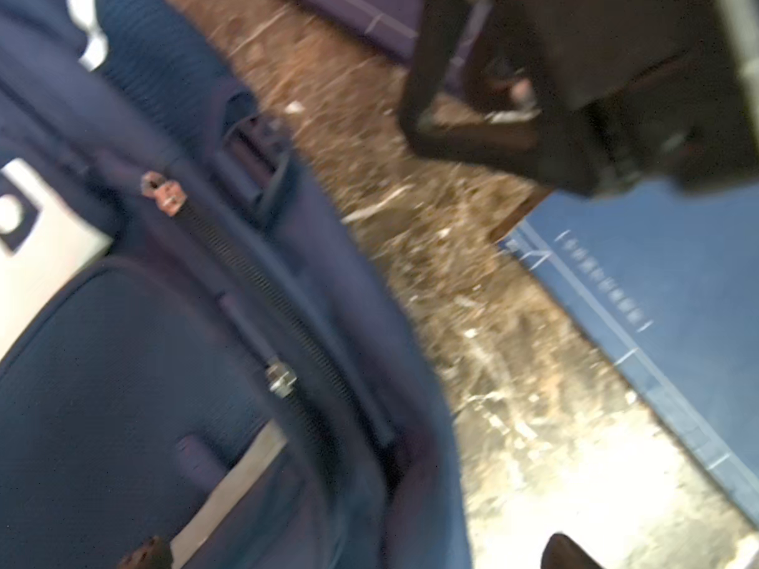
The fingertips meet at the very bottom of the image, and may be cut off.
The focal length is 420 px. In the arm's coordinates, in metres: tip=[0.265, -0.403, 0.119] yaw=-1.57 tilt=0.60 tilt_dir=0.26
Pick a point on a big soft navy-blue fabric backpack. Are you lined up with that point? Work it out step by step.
Big soft navy-blue fabric backpack: at (92, 347)
Where the gripper would land, going straight down: (383, 484)
Gap right in the picture ≈ -0.114 m
Gap up in the picture ≈ 0.048 m
Picture right, in the arm's axes = (cos(yaw), sin(yaw)) = (cos(-1.57), sin(-1.57)) = (0.001, -1.000)
Picture up, in the arm's axes = (-sin(yaw), cos(yaw)) = (1.000, 0.001)
Move = gap right × picture right + gap up × picture up = -0.114 × (0.001, -1.000) + 0.048 × (1.000, 0.001) = (0.048, 0.114) m
Goal = tip + move = (0.265, -0.403) + (0.048, 0.114) = (0.313, -0.289) m
Length of the move = √(0.048² + 0.114²) = 0.124 m
Lined up (within 0.02 m)? 0.124 ≥ 0.02, so no
